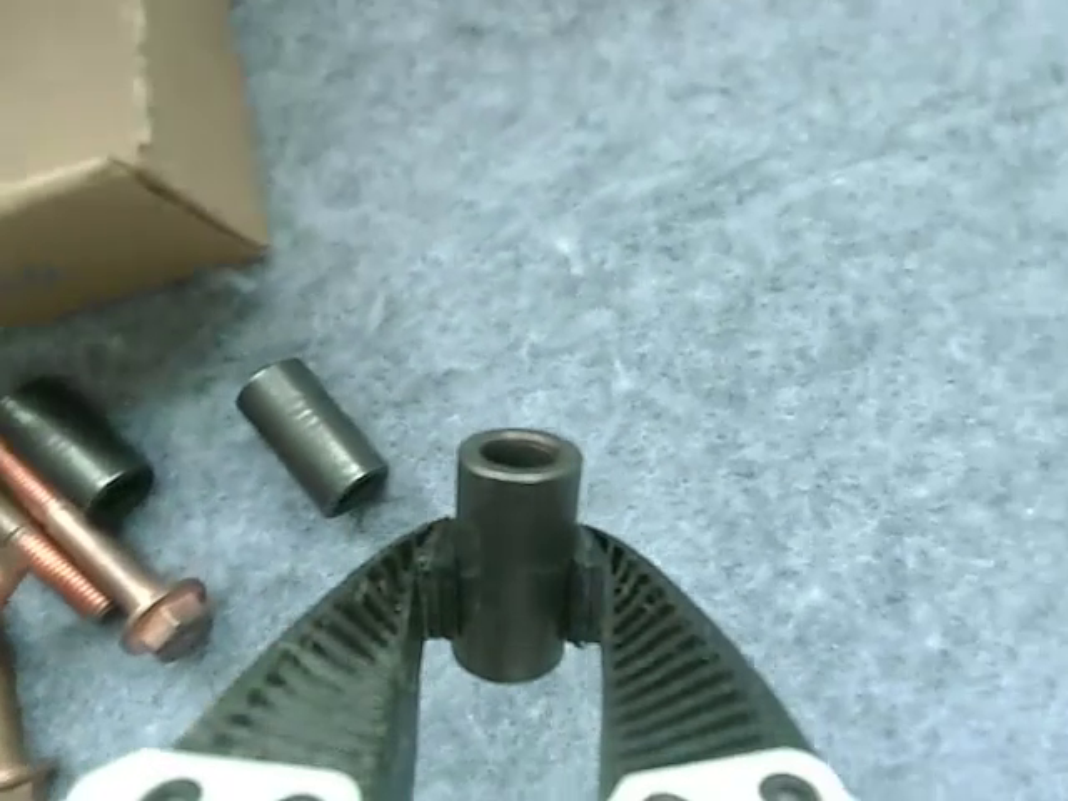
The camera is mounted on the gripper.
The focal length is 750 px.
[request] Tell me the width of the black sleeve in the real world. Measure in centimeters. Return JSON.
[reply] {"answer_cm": 1.7}
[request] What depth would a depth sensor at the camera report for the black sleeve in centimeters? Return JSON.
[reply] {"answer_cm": 10.3}
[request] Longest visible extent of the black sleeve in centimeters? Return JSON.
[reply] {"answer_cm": 3.9}
